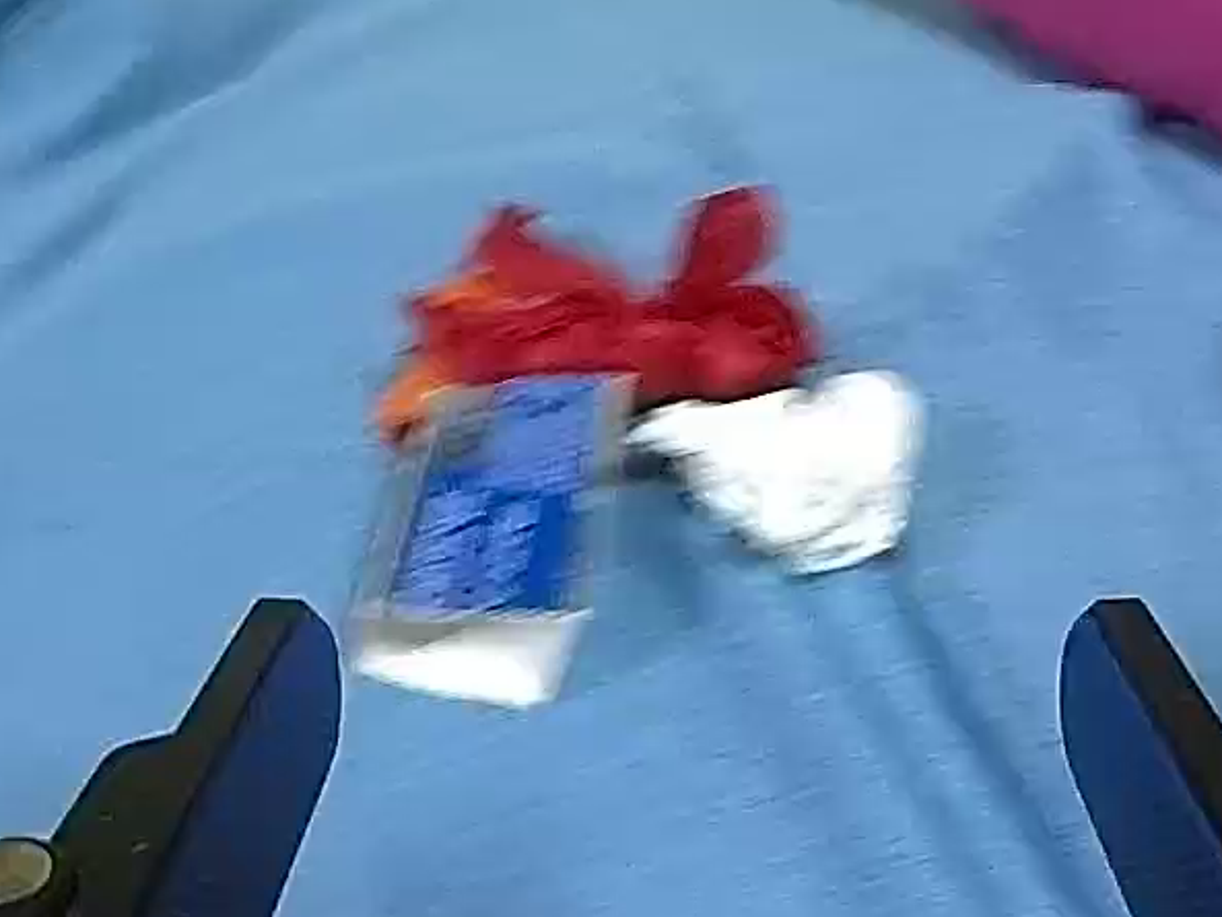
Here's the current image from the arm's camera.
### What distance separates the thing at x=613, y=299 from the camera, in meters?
That's 0.400 m.

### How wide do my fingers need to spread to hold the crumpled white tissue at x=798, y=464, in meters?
It measures about 0.066 m.

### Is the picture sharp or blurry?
The objects in the middle are blurry, as if the camera was moving.

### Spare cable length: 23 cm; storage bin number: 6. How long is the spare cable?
23 cm

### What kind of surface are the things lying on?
They are lying on a light blue cloth with some soft creases.

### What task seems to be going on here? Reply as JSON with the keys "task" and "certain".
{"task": "picking up or sorting a small group of items with a two-fingered gripper", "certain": false}

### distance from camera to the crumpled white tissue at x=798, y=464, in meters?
Somewhere near 0.342 m.

